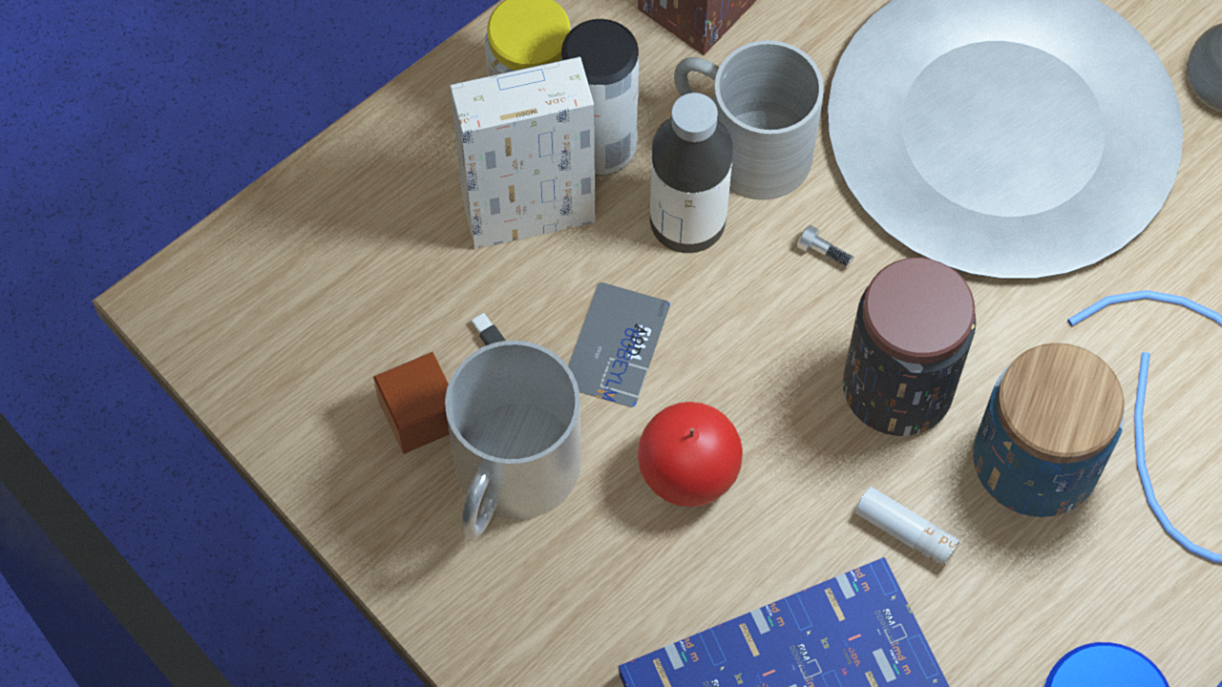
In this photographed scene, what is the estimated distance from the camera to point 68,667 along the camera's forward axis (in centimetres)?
210.5

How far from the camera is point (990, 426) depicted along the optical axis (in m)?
1.567

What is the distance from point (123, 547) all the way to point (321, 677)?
23.8 centimetres

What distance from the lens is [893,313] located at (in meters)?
1.543

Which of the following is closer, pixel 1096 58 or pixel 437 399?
pixel 437 399

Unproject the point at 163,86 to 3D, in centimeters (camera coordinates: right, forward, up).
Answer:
(-47.5, 253.4, 27.3)

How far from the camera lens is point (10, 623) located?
2.282 metres

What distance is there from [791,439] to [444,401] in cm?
24.2

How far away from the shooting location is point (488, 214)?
1.667 meters

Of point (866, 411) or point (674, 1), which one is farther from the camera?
point (674, 1)

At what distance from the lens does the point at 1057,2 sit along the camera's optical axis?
178.5 centimetres

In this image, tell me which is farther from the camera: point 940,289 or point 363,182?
point 363,182

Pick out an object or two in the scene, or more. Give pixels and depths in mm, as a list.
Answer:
- card [618,343]: 1678 mm
- plate [1005,131]: 1748 mm

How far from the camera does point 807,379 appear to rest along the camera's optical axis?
1668 mm

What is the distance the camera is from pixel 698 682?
1556 millimetres

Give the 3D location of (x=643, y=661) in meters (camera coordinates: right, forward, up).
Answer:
(0.022, 1.562, -0.208)

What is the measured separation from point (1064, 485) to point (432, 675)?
1.425ft

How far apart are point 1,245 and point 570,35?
1.025m
